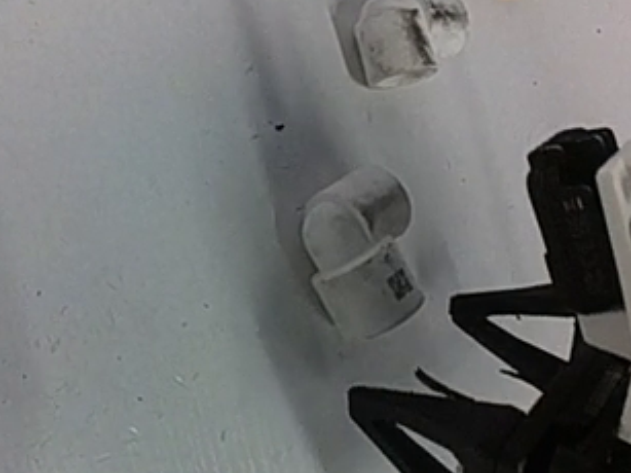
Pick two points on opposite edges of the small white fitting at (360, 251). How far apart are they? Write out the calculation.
Physical size ≈ 6.5 cm
Endpoints: (349, 173), (373, 336)
Size in the image = √((373 − 349)² + (336 − 173)²) = 165 px
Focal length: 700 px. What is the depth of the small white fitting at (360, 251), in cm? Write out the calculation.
Distance from the camera = focal length × physical size / size in the image = 700 × 6.5 / 165 = 27.6 cm
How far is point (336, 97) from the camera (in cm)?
31.1
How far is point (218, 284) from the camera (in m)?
0.260
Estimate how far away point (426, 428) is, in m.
0.232
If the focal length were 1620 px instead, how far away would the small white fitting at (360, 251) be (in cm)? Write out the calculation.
Distance from the camera = focal length × physical size / size in the image = 1620 × 6.5 / 165 = 63.8 cm
